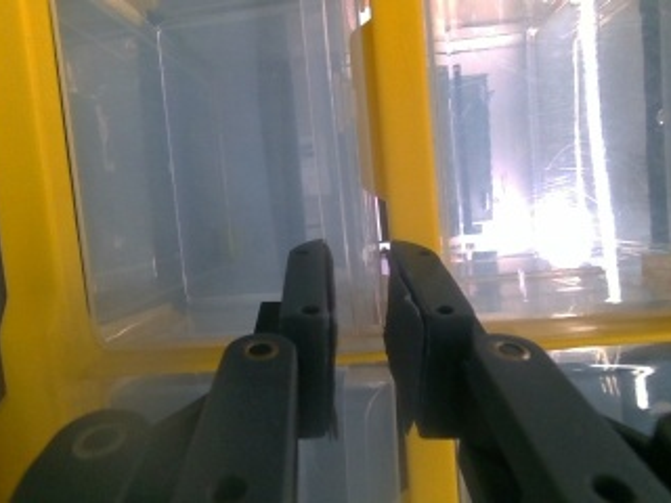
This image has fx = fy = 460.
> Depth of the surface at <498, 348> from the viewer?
0.073 meters
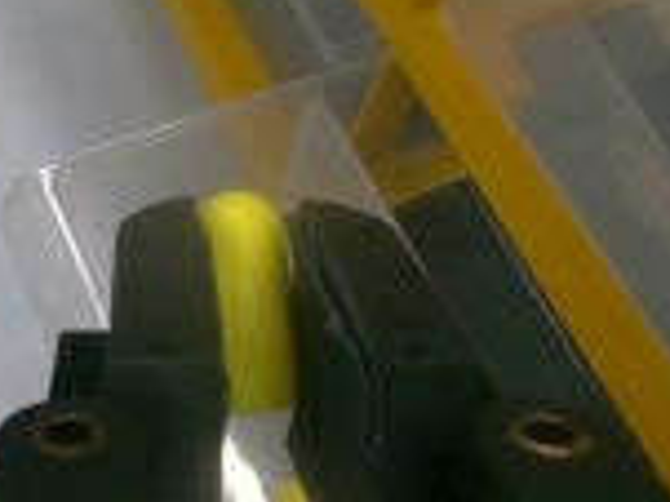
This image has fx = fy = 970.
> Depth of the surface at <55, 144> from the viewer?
0.318 meters
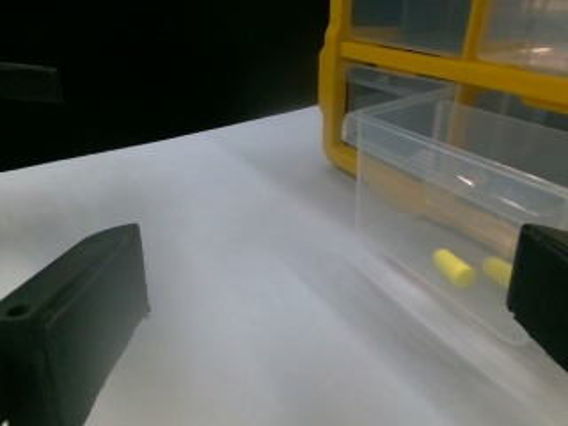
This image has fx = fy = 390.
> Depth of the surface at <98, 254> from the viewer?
0.077 meters
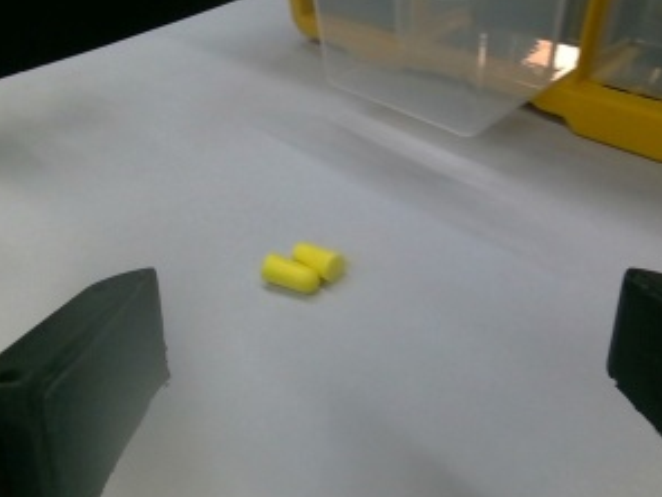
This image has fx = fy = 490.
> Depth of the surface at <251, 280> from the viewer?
0.219 meters
